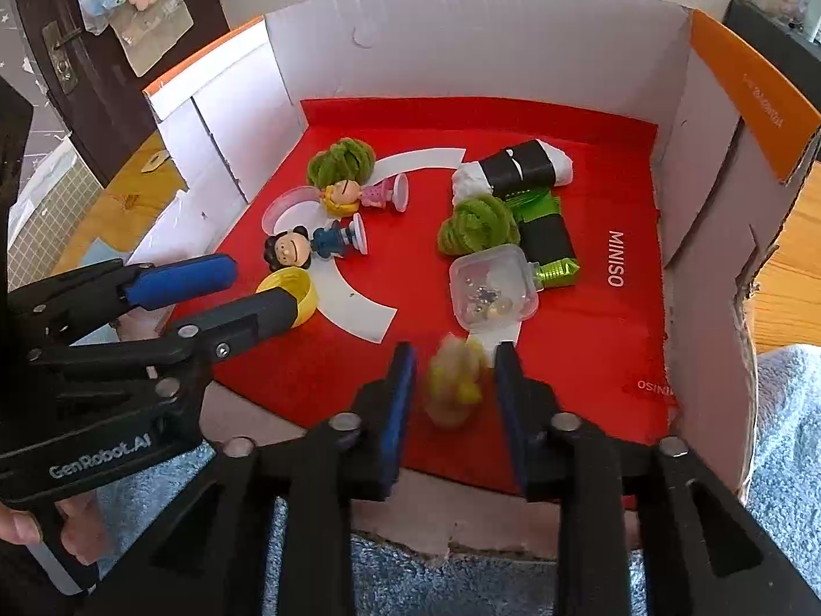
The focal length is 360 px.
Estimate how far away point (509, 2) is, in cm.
15.6
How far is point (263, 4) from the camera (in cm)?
96.7
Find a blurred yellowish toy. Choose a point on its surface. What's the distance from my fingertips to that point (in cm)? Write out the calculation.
Where the fingertips would meet: at (455, 361), depth ≈ 12.9 cm
Blurred yellowish toy: at (455, 385), depth ≈ 12.2 cm
Forward = object depth - fingertip depth = 12.2 - 12.9 = -0.7 cm
Right of the fingertips ≈ 0.0 cm
Down from the fingertips ≈ 0.7 cm
Straight-line distance = √(forward² + right² + down²) = √((-0.7)² + 0.0² + 0.7²) = 1.0 cm
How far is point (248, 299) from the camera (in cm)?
11.5
